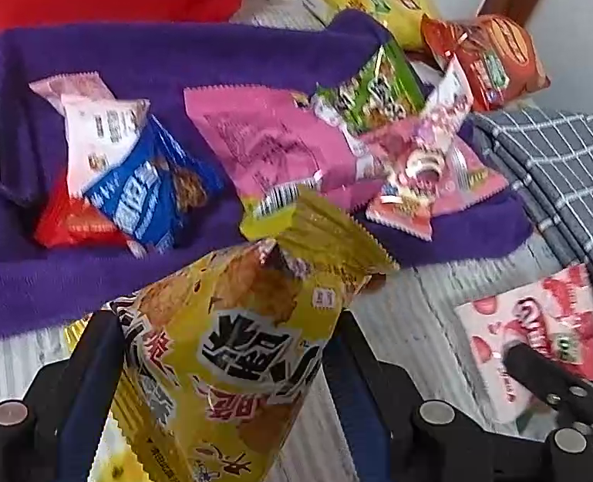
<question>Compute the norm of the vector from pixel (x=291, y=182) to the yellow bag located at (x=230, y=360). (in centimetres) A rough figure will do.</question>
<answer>17 cm</answer>
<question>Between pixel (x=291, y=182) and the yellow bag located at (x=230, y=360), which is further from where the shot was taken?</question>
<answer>pixel (x=291, y=182)</answer>
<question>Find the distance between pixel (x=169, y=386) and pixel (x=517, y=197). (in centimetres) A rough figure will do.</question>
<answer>30 cm</answer>
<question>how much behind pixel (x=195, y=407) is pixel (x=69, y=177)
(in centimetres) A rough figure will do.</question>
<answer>12 cm</answer>
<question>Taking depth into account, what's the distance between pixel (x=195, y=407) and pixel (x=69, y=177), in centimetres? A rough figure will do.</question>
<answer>16 cm</answer>
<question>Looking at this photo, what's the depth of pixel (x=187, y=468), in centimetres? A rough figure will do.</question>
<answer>10 cm</answer>
